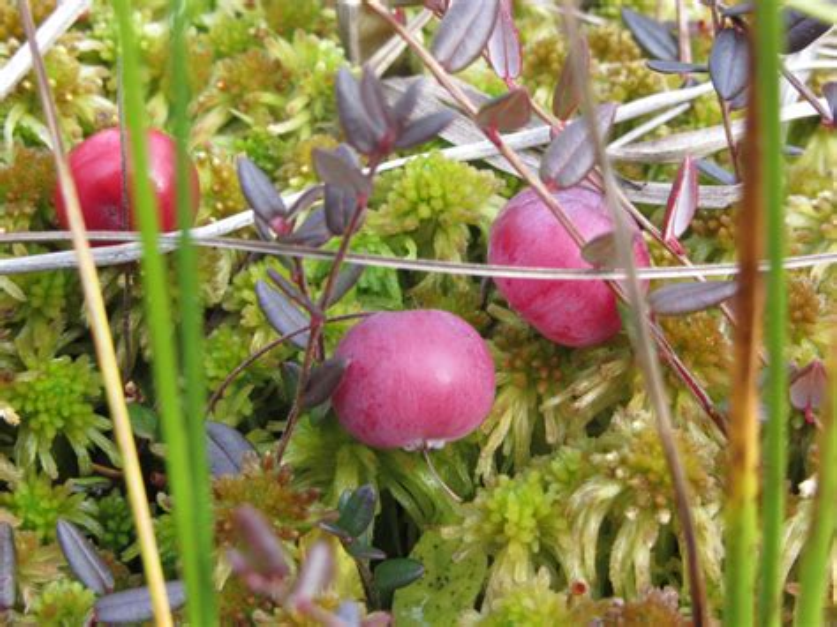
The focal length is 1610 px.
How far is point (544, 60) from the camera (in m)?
0.163
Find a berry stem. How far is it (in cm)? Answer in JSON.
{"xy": [322, 306], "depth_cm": 11.5}
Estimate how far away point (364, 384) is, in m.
0.121
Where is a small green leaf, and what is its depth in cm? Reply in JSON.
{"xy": [357, 511], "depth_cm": 11.9}
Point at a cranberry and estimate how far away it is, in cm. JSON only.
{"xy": [414, 380], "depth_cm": 12.0}
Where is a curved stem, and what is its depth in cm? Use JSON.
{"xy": [263, 352], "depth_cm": 12.4}
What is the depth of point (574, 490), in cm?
12.6
